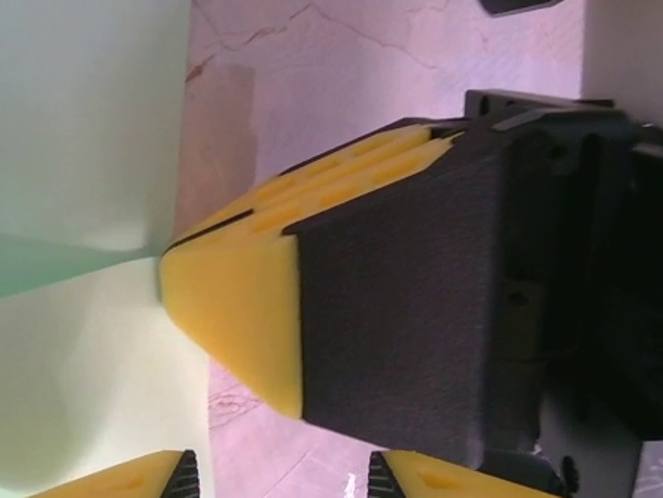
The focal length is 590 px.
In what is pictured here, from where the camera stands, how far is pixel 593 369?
10.8 cm

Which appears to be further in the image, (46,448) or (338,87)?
(338,87)

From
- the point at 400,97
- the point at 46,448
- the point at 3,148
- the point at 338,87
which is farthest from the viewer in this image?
the point at 400,97

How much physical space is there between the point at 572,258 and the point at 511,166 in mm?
22

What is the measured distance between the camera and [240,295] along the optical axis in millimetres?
104

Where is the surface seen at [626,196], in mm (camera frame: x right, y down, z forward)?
(50, -9, 103)

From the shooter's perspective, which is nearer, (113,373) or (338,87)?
(113,373)

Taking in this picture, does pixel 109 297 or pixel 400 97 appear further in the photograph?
pixel 400 97

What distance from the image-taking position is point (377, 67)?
0.194m

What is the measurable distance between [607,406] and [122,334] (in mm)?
95

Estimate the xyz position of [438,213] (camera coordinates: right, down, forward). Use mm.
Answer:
(17, -6, 95)

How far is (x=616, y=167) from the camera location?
10.1 cm

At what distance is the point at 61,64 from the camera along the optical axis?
97 mm

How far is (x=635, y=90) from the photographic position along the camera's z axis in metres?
0.118

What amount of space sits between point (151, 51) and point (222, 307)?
0.052 metres

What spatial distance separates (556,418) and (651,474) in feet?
0.083

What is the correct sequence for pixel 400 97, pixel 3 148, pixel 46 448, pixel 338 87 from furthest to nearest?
1. pixel 400 97
2. pixel 338 87
3. pixel 46 448
4. pixel 3 148

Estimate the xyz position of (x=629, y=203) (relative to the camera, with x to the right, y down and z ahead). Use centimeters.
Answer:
(5.0, -0.8, 10.4)

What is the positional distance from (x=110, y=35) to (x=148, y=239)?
0.139ft

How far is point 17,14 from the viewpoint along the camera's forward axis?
8.8 centimetres

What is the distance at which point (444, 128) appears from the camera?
124mm

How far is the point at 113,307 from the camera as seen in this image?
120 millimetres

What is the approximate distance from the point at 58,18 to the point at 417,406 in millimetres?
91
